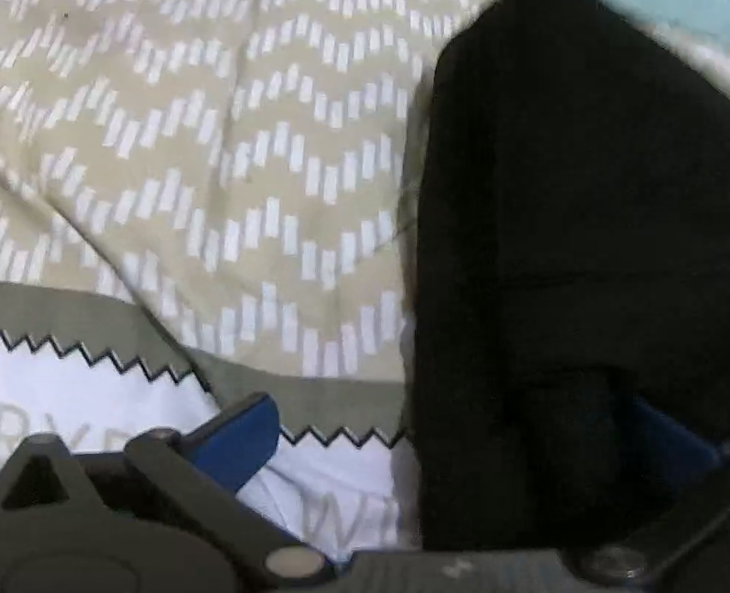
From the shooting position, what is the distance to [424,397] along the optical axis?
0.151m

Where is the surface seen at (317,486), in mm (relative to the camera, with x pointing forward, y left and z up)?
(144, 14, -52)

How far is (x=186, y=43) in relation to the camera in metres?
0.193

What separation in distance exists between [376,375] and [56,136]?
13.5 centimetres

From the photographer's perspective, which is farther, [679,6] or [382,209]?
[679,6]

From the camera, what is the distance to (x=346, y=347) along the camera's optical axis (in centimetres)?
16.5

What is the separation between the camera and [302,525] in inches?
5.48

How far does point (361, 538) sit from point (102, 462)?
0.258ft

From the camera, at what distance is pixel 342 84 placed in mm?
209

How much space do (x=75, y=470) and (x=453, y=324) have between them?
108 mm

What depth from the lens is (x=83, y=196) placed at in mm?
157

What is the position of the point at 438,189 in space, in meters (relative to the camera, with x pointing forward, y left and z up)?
(0.176, -0.023, 0.035)

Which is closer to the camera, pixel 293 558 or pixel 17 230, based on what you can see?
pixel 293 558

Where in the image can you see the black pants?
(636, 221)

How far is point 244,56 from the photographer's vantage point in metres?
0.202

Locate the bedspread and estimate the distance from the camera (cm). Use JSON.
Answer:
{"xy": [149, 118], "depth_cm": 17.5}

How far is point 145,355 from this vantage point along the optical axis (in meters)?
0.147

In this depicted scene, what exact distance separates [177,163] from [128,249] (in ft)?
0.117

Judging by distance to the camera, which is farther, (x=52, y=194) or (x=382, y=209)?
(x=382, y=209)
